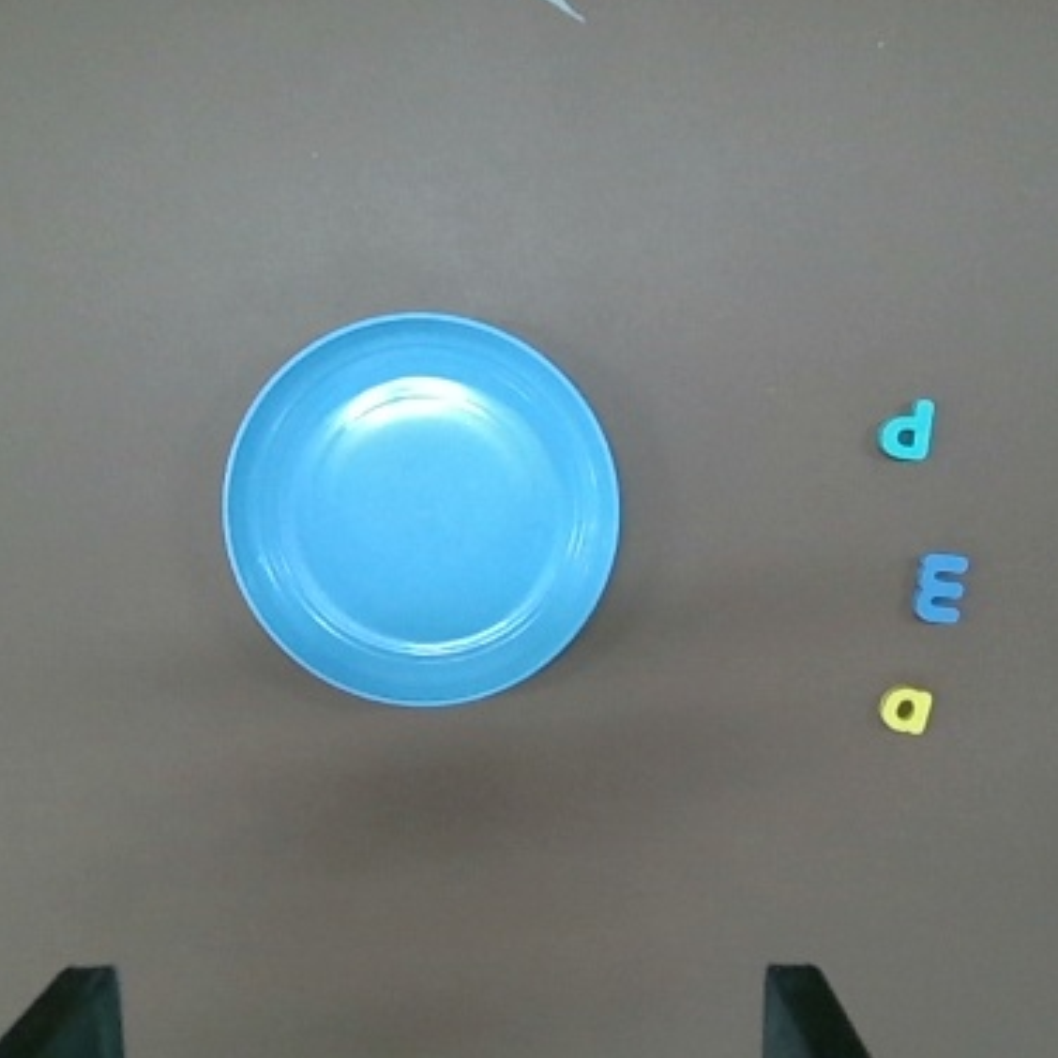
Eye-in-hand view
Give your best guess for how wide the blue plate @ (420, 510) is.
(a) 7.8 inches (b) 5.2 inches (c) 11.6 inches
a
